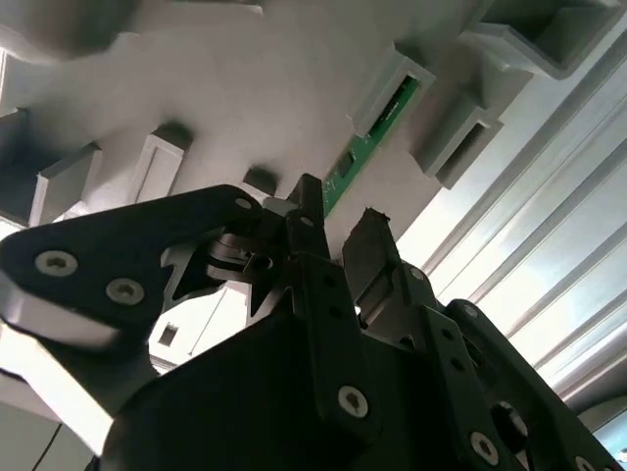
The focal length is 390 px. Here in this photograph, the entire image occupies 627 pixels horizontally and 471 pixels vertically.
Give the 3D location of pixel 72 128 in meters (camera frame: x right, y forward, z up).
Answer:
(-0.117, 0.188, 0.051)

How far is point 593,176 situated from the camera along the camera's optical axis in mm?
199

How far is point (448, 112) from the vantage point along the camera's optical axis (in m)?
0.175

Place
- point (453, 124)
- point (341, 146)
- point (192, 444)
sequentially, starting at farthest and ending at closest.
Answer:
point (341, 146) > point (453, 124) > point (192, 444)

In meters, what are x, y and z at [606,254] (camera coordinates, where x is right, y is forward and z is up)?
(0.172, 0.224, -0.013)

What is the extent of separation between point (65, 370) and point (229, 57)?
145 millimetres

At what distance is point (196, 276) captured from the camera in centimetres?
10.2

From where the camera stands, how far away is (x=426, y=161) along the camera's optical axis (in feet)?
0.576

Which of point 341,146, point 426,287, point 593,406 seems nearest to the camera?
point 426,287

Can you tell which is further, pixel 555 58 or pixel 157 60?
pixel 157 60

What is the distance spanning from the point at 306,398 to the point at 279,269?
0.052 meters

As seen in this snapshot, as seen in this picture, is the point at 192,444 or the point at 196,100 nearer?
the point at 192,444

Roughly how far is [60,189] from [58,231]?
0.394 ft

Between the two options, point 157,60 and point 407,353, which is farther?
point 157,60

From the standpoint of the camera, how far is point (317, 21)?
0.161 metres

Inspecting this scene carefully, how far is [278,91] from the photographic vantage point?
176 mm

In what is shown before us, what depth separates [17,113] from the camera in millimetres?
180

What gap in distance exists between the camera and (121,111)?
0.183 m

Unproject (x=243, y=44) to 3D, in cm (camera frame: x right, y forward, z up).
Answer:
(-3.0, 16.6, 8.1)

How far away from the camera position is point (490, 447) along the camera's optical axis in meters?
0.068

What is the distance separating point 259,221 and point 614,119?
0.600 ft

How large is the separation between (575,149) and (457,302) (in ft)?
0.419

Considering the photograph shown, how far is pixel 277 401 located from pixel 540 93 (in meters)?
0.185
